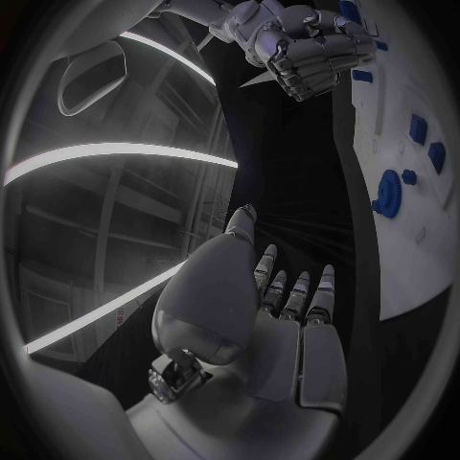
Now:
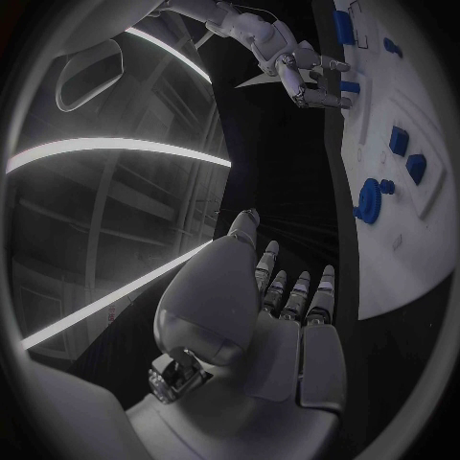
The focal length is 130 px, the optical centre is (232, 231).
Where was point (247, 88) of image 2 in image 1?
[250, 87]
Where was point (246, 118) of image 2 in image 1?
[252, 117]
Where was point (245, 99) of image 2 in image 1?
[250, 98]
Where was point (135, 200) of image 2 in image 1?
[142, 204]
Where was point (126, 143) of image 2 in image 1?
[132, 147]
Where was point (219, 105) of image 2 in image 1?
[224, 106]
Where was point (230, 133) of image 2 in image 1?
[236, 133]
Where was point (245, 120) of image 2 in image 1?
[251, 119]
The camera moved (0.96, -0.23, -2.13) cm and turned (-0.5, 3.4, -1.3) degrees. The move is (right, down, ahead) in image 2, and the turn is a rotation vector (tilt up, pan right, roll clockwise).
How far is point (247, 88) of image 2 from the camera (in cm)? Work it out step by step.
In image 1: (250, 87)
Lens distortion: too large to triangulate
Depth by eye ≈ 110.8 cm
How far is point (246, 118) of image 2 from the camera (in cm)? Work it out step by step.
In image 1: (252, 117)
Lens distortion: too large to triangulate
Depth by eye ≈ 133.2 cm
